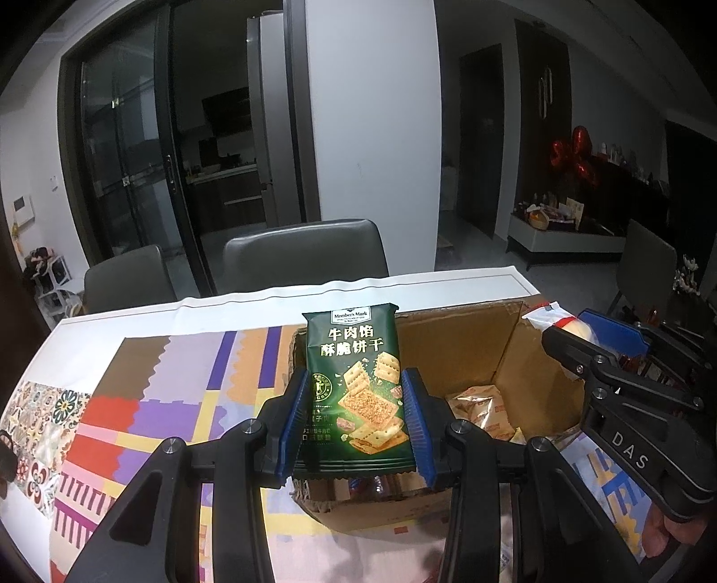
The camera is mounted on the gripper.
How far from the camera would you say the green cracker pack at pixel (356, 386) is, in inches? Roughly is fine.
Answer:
5 inches
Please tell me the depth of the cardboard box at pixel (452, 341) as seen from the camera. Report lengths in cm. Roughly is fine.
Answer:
26 centimeters
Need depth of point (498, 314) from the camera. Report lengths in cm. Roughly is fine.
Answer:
25 centimeters
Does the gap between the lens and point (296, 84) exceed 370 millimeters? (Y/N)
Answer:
Y
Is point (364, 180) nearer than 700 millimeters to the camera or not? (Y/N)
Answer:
N
